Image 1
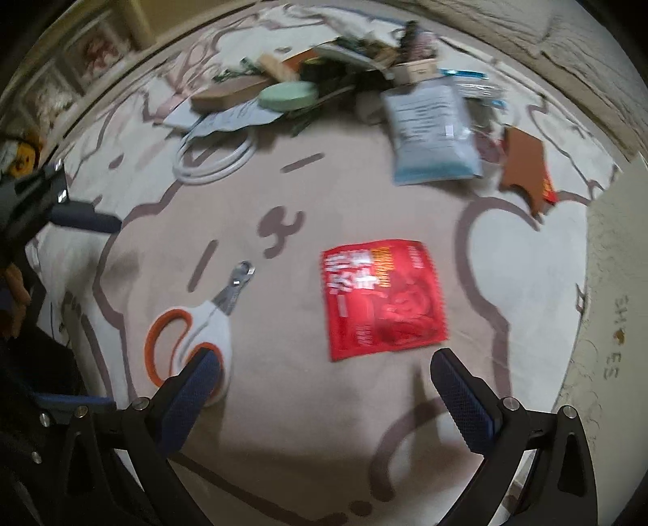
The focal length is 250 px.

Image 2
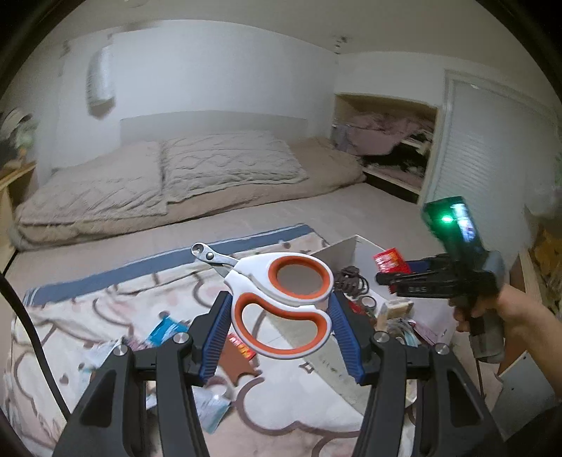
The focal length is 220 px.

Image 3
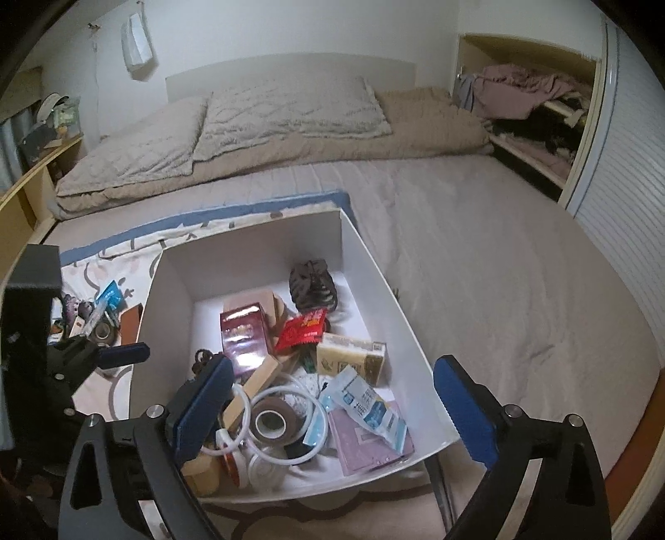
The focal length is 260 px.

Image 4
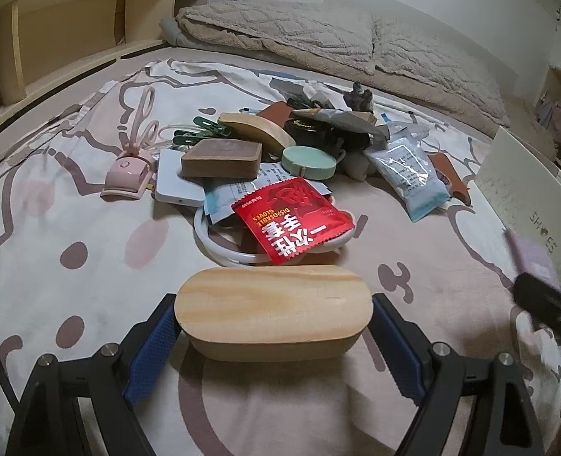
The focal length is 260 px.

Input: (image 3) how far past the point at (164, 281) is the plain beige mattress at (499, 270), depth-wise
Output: Something like 14.9 cm.
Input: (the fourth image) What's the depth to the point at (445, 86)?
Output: It's about 68.8 cm away.
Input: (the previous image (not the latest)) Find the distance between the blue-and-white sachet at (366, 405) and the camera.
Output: Close to 22.3 cm.
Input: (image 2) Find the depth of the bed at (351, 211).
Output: I'd say 96.1 cm.
